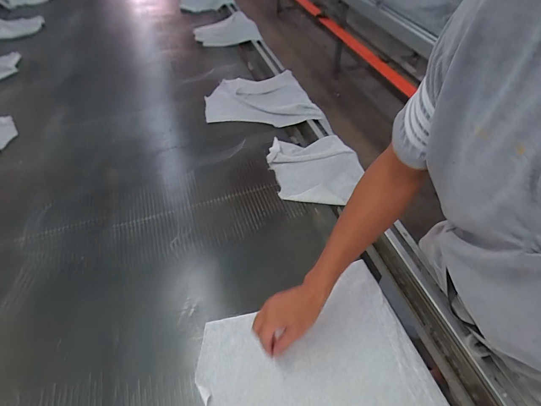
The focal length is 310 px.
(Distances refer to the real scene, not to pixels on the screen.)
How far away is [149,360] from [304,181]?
0.530m

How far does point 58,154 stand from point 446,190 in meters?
0.984

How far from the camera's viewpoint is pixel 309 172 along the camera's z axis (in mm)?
819

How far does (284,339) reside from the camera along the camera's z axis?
49.5 centimetres

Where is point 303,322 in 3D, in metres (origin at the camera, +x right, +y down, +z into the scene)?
(0.053, 0.193, 0.492)

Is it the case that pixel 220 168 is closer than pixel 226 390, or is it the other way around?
pixel 226 390

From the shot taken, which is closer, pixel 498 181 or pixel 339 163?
pixel 498 181

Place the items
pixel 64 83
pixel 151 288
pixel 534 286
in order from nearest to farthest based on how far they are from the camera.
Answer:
pixel 534 286
pixel 151 288
pixel 64 83

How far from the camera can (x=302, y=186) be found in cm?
80.6

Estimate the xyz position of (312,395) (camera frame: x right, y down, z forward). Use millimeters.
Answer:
(73, 330, 524)

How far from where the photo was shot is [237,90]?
1068 mm

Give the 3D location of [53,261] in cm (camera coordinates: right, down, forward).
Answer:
(-49.7, 13.3, 69.9)

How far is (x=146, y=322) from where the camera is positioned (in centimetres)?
59.5

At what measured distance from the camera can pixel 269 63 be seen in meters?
1.336

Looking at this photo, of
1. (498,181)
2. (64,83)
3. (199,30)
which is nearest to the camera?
(498,181)

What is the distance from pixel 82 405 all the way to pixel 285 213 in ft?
1.767

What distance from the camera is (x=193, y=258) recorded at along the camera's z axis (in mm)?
706

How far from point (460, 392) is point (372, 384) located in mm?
154

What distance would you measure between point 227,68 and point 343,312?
1.047m

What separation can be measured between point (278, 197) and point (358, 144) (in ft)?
4.855

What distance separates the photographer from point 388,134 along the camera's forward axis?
2214 millimetres

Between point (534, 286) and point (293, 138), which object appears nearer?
point (534, 286)

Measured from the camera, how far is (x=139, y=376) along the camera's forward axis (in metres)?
0.546
